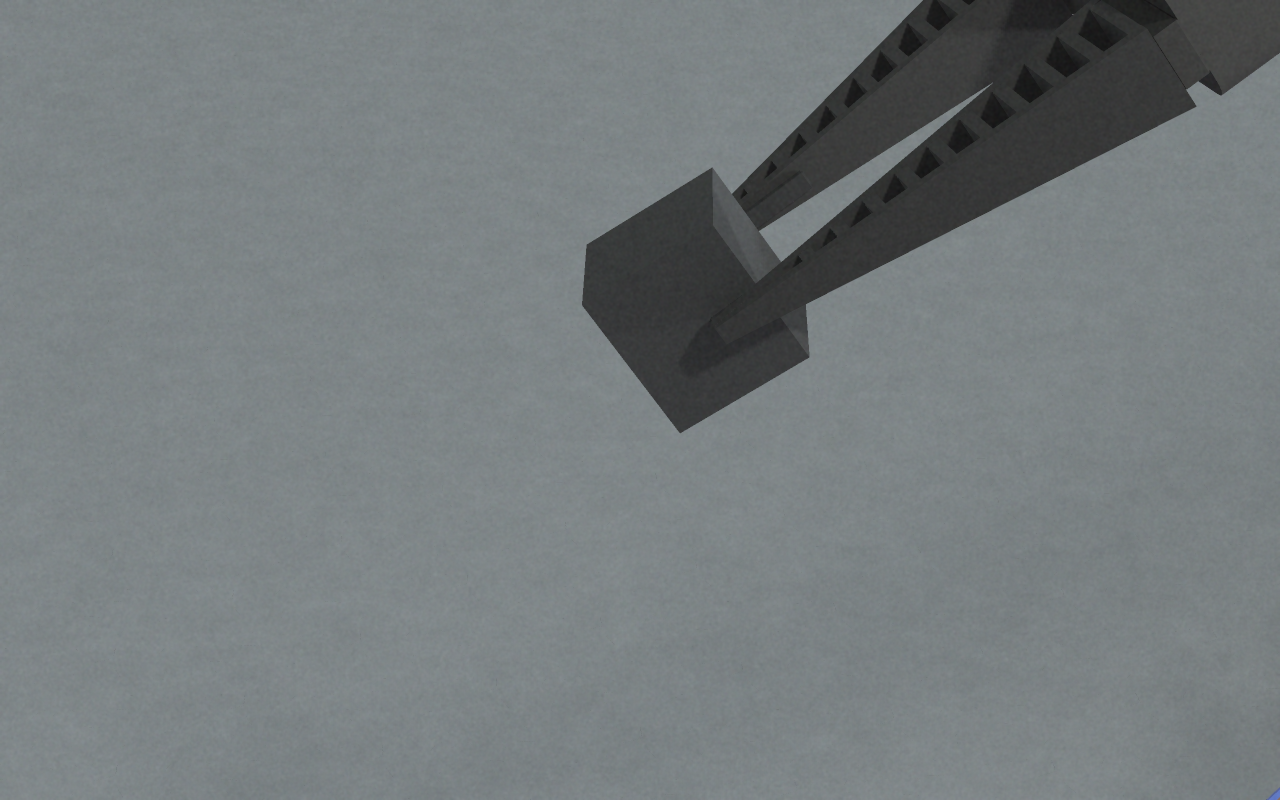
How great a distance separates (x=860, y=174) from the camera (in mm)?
4474

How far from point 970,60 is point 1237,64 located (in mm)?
70

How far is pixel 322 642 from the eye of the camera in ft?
9.795

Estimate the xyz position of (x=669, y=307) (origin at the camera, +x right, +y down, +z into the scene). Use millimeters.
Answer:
(6, -18, 573)

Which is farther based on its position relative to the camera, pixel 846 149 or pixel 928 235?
pixel 846 149

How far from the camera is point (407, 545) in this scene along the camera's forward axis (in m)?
3.206

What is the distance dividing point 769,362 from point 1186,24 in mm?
102

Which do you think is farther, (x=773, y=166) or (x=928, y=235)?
(x=773, y=166)

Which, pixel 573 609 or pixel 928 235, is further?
pixel 573 609

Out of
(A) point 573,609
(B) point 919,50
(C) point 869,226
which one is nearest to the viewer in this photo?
(C) point 869,226

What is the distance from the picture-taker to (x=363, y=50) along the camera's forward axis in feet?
16.774

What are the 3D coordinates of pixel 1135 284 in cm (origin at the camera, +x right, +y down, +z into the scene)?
(66.2, -15.4, 402.1)

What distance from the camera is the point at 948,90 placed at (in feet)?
1.975

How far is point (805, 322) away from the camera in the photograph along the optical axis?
58.9 centimetres

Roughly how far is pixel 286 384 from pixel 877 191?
3.118 m

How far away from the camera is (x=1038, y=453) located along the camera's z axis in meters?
3.464

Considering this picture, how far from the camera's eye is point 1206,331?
12.639ft

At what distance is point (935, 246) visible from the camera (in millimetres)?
4162

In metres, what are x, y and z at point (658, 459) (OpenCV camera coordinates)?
(0.021, 0.068, 3.436)

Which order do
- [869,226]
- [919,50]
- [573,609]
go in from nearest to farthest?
[869,226], [919,50], [573,609]

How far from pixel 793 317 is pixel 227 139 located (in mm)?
4101

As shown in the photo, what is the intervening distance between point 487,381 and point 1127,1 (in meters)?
3.115

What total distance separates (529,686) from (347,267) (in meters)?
1.273
